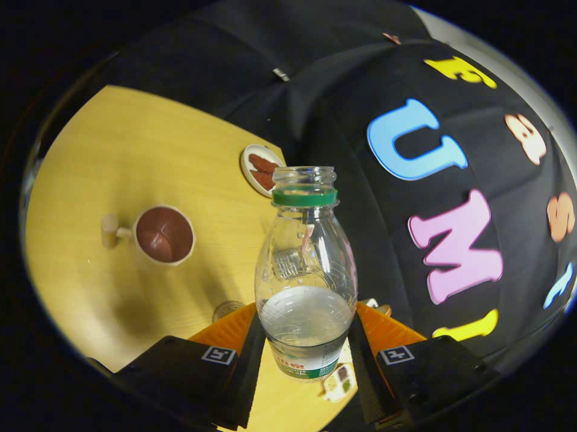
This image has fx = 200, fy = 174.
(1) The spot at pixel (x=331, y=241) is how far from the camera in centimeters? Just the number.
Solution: 9.4
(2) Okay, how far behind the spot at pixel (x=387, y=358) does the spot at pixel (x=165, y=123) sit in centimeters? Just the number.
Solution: 36.7
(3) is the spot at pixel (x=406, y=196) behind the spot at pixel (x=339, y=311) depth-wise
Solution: yes
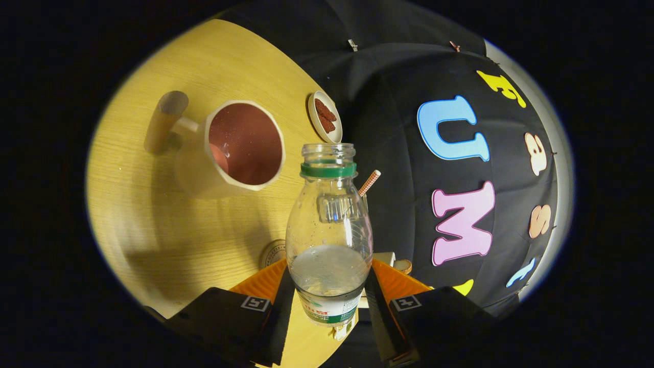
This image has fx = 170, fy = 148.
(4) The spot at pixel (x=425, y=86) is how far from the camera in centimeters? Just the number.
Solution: 53.8
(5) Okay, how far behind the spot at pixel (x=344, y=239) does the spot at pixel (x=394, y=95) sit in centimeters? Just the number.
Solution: 51.2
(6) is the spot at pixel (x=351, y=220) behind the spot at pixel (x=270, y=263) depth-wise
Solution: no
